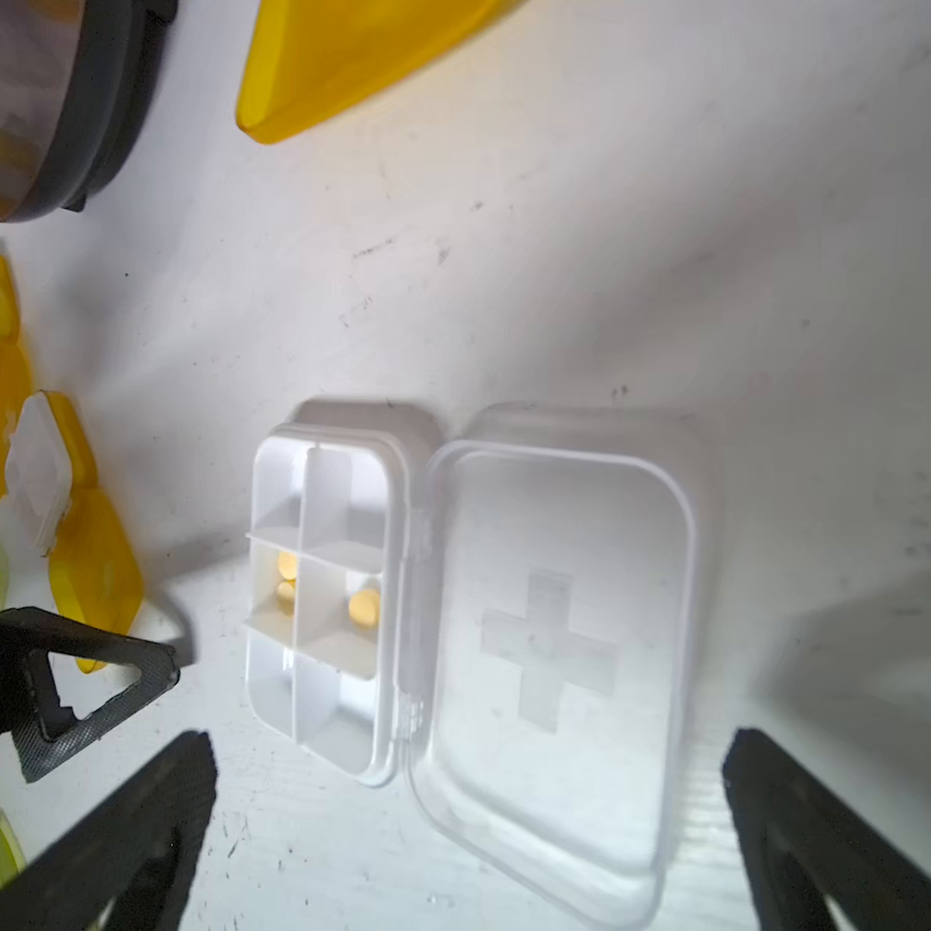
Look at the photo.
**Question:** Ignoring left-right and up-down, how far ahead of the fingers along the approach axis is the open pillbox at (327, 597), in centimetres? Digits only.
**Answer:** 7.2

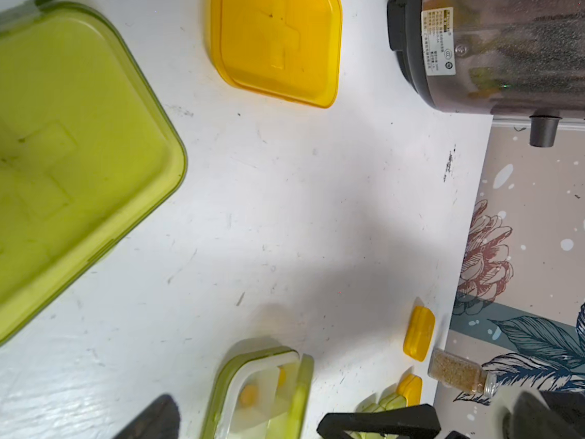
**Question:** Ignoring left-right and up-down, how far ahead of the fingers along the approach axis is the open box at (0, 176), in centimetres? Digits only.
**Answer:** 4.0

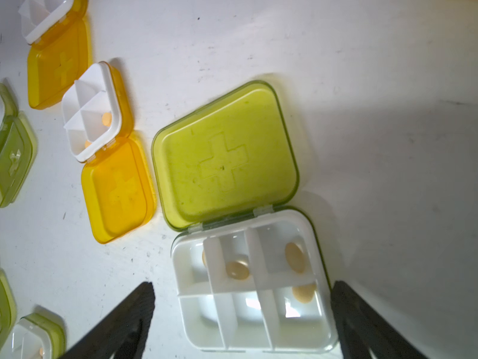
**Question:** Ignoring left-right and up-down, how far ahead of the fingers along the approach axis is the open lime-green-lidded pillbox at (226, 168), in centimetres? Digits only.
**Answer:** 6.3

